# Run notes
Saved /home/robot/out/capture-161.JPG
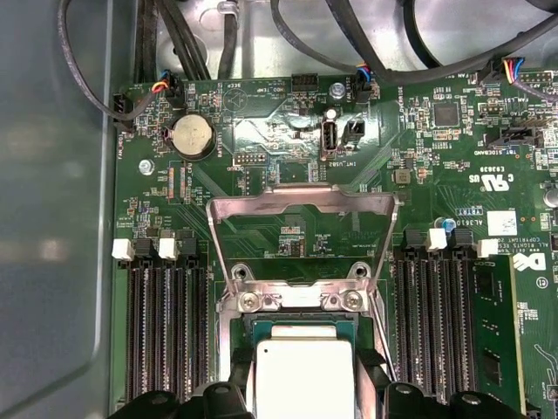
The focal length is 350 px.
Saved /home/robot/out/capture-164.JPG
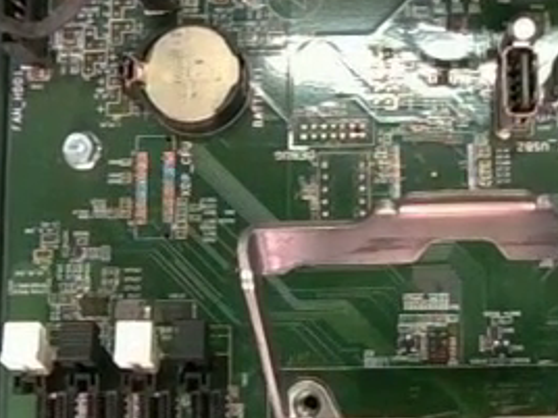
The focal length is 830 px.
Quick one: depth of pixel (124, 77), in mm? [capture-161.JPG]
In camera coordinates, pixel (124, 77) has a depth of 181 millimetres.
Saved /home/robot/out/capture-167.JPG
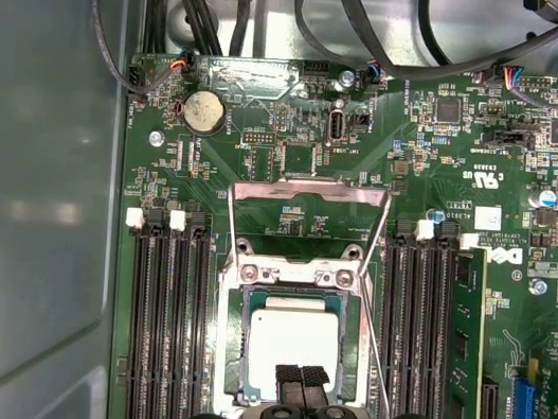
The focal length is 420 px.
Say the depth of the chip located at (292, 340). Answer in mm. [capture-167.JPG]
The z-distance from the camera to the chip located at (292, 340) is 201 millimetres.
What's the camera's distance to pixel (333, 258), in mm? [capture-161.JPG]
Relative to the camera, pixel (333, 258) sits at a depth of 162 millimetres.
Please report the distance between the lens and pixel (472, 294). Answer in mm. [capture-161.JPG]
In camera coordinates, pixel (472, 294) has a depth of 151 millimetres.
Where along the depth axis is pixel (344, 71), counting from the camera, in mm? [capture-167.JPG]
From where the picture was taken, pixel (344, 71) is about 212 millimetres away.
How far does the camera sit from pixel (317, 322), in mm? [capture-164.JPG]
The estimated depth of pixel (317, 322) from the camera is 165 millimetres.
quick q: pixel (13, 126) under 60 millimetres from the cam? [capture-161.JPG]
No.
